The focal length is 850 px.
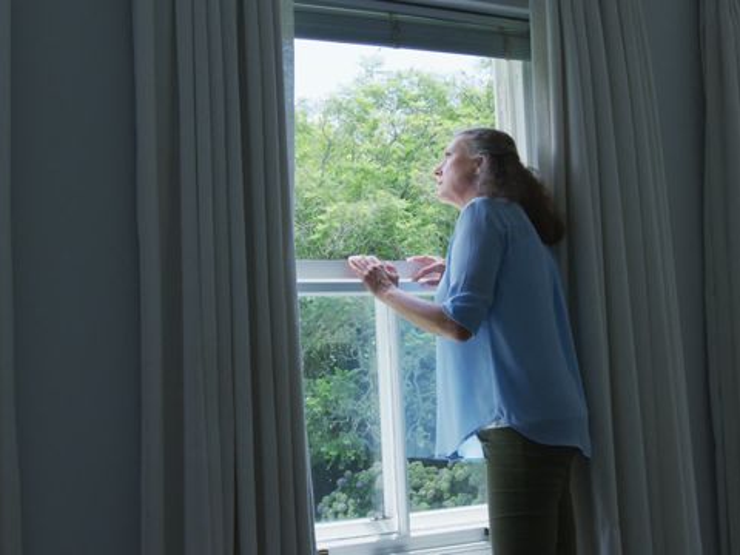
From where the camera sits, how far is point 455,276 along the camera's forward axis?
214 centimetres

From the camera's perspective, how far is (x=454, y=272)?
215cm

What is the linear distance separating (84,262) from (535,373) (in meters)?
1.10

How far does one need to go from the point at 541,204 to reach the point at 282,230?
73 centimetres

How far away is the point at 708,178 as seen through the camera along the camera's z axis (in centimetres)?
276

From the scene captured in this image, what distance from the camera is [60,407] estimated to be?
1.82 metres

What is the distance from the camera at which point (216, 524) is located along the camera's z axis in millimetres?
1824

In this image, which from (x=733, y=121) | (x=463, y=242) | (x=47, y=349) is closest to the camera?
(x=47, y=349)

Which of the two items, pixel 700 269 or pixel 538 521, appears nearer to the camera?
pixel 538 521

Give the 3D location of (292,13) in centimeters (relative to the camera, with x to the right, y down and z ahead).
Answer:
(-19, -65, 210)

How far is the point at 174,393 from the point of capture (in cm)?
187

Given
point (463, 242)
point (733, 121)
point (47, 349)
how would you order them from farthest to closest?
point (733, 121) > point (463, 242) > point (47, 349)

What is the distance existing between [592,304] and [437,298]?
43 centimetres

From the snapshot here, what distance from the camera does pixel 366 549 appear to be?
229 cm

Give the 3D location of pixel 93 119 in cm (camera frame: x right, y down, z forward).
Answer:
(-62, -36, 190)

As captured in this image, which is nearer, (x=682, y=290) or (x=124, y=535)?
(x=124, y=535)

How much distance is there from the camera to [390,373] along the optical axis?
238 cm

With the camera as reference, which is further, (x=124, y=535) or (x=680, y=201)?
(x=680, y=201)

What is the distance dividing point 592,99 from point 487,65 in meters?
0.35

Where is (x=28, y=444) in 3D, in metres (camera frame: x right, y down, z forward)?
(-0.73, 0.36, 1.78)

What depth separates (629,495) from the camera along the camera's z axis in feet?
7.75

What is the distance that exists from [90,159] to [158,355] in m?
0.47

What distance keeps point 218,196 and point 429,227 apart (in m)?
0.77
